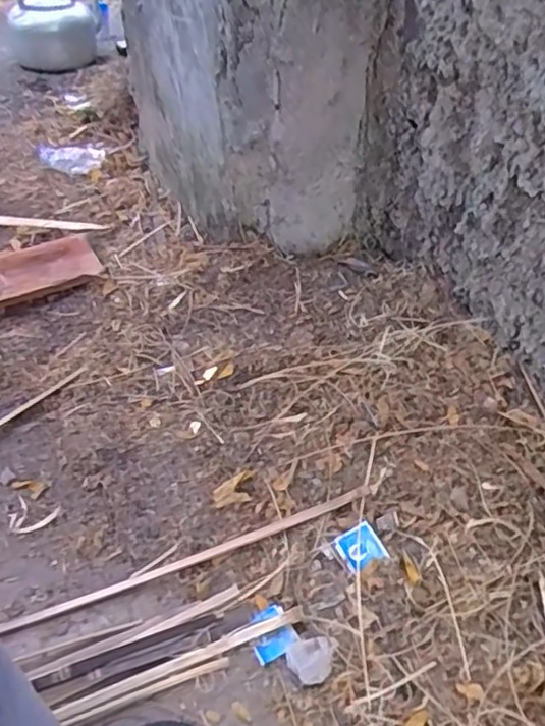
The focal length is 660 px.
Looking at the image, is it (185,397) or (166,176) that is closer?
(185,397)

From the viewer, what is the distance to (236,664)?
0.865m

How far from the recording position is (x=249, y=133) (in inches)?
48.45

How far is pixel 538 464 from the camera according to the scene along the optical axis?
102.9 cm

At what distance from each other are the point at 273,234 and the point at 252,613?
0.755 metres

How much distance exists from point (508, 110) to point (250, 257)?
56.7cm

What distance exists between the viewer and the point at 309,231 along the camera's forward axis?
4.576ft

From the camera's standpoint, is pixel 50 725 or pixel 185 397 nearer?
pixel 50 725

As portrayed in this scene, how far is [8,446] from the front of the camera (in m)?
1.134

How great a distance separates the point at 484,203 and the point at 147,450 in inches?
27.47

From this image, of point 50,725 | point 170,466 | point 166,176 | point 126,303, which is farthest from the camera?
point 166,176

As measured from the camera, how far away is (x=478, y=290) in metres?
1.181

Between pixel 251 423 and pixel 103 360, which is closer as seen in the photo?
pixel 251 423

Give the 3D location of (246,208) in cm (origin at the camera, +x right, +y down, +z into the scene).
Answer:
(-5.5, -31.9, 135.3)

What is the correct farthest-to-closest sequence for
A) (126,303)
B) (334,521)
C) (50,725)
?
1. (126,303)
2. (334,521)
3. (50,725)

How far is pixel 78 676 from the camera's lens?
33.12 inches

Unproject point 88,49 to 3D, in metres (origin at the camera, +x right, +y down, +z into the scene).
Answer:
(-0.624, -1.061, 2.210)

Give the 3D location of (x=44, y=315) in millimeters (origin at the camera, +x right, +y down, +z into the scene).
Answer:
(-476, -100, 1383)

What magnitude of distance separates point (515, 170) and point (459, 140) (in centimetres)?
12.8

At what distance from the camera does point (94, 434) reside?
1.143m

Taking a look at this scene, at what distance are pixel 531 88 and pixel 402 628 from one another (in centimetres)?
77.2

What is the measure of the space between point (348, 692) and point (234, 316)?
695mm

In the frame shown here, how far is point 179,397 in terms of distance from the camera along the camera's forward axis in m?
1.175
